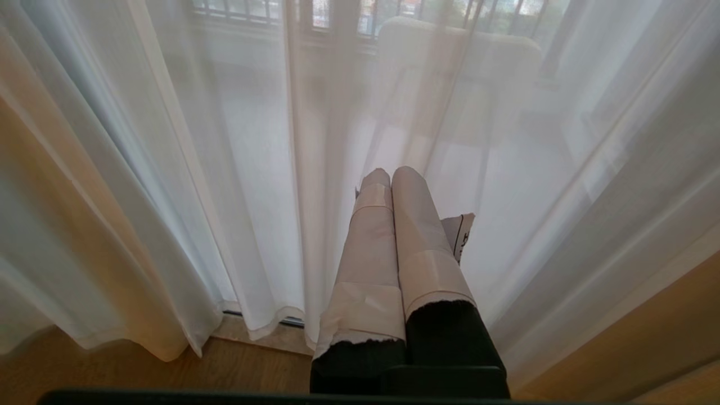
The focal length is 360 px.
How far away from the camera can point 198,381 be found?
3.502 ft

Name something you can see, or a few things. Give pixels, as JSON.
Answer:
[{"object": "curtain hem", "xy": [266, 329]}]
